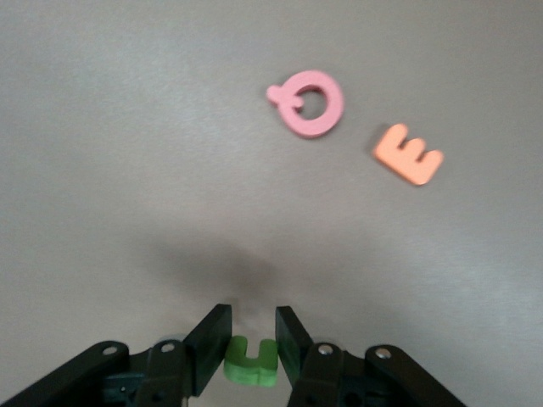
Given 60 millimeters, is the green letter at (251,363) nearer the camera than that?
no

What is the direct line distance between the spot at (18,34) and the green letter at (251,363)?
199 millimeters

From the camera, how far is the spot at (299,63)?
174 millimeters

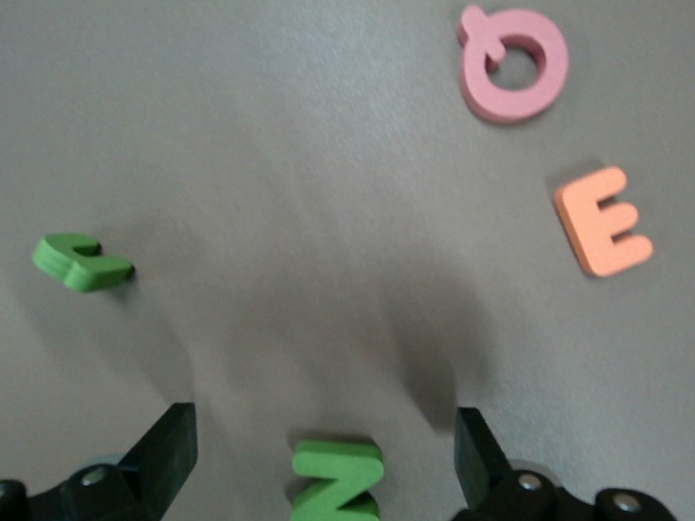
Given 300 millimeters, is the spot at (80,62) nearer the camera than that?
yes

What is the direct line distance between the spot at (80,62) and the spot at (483,156)?
143 millimeters

From the camera, how far is the spot at (155,182)?
155 millimeters

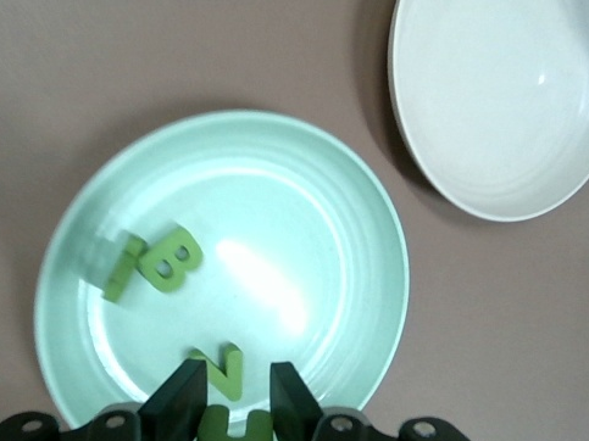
Given 500 millimeters, is the pale green plate at (277,202) nearer the camera than that?
yes

What is the direct line distance between the beige plate at (509,68) and the pale green plate at (277,202)?
191 millimeters

From the camera, how far is the beige plate at (509,68)?
328 millimeters

